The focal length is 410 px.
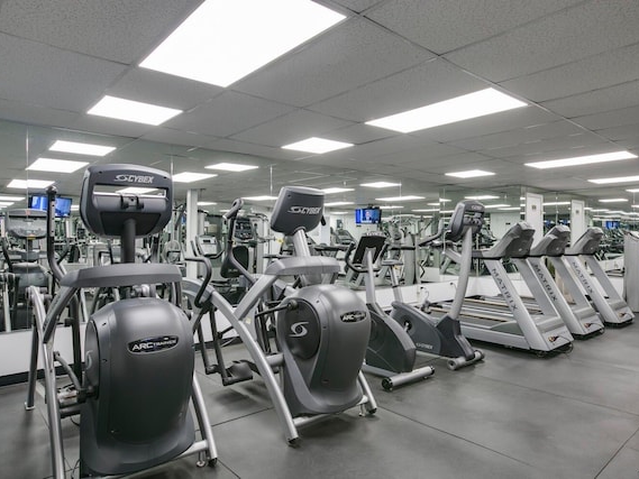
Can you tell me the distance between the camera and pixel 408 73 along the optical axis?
2955 millimetres

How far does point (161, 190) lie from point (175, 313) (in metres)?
0.61

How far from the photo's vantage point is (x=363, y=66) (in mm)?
2821

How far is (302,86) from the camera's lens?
3.19 metres

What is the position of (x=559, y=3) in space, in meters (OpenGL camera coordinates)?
(1.19, 1.16, -2.02)

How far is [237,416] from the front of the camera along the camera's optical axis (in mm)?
2865

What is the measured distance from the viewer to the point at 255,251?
21.8 ft

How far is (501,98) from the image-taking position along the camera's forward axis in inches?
137

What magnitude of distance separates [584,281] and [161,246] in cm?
606

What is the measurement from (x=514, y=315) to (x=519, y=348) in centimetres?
39

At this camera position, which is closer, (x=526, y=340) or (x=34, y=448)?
(x=34, y=448)

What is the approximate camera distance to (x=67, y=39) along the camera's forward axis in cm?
242

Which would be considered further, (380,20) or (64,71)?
(64,71)

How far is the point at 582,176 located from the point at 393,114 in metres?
5.20

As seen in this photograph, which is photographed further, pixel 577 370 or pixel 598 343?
pixel 598 343

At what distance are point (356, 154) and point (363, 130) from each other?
126 centimetres

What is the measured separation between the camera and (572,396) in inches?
125

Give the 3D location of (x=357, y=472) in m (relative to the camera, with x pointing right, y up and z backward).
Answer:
(0.20, -1.20, -2.13)

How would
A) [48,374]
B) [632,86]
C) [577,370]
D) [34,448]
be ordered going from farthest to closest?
[577,370] > [632,86] > [34,448] > [48,374]

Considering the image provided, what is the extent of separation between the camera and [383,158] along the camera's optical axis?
19.9ft

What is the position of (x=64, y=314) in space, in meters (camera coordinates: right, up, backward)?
(-3.66, -1.08, -6.07)

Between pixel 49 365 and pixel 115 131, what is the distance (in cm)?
313

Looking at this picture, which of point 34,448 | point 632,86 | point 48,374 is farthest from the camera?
point 632,86
